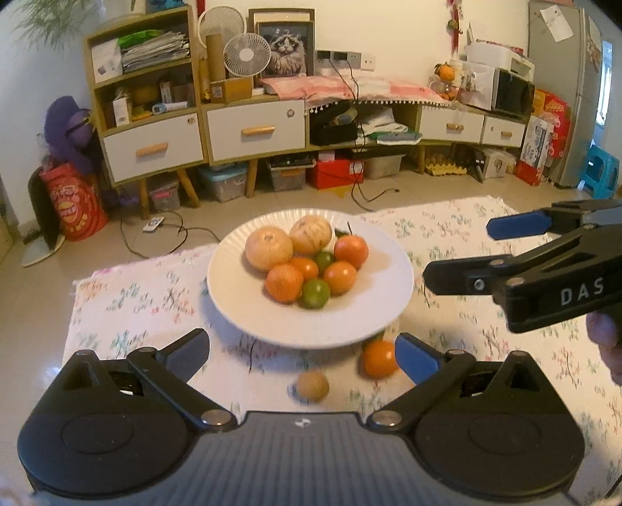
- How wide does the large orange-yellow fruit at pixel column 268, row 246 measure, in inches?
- From the image, the width of the large orange-yellow fruit at pixel column 268, row 246 is estimated at 2.0 inches.
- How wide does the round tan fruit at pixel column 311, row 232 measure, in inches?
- From the image, the width of the round tan fruit at pixel column 311, row 232 is estimated at 2.0 inches.
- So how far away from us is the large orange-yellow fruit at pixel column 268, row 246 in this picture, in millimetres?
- In this image, the depth of the large orange-yellow fruit at pixel column 268, row 246 is roughly 298 millimetres.
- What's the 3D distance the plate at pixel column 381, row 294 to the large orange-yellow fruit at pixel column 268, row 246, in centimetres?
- As the crow flies, the plate at pixel column 381, row 294 to the large orange-yellow fruit at pixel column 268, row 246 is 12.5 centimetres.
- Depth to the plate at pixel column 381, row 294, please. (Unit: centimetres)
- Along the camera's viewing axis, the plate at pixel column 381, row 294 is 28.4 centimetres out.
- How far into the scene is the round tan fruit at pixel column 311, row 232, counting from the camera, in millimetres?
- The round tan fruit at pixel column 311, row 232 is at a depth of 316 millimetres.
